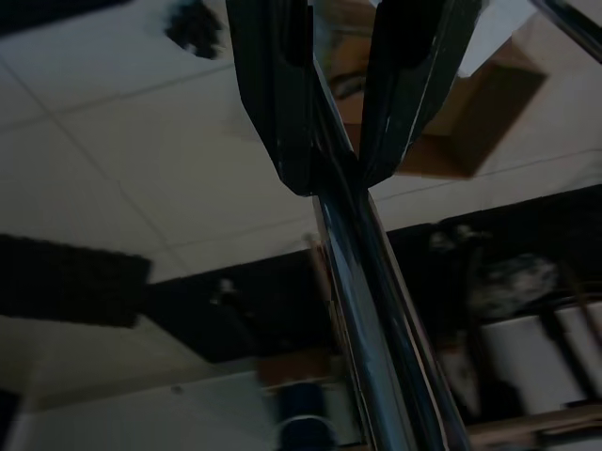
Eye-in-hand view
Point (393,268) lies at roughly 3.5 inches from the camera.
Along the camera's viewing axis, point (76,93) is 31.6 inches out.
From where the picture was taken, point (51,151) is about 35.1 inches away.
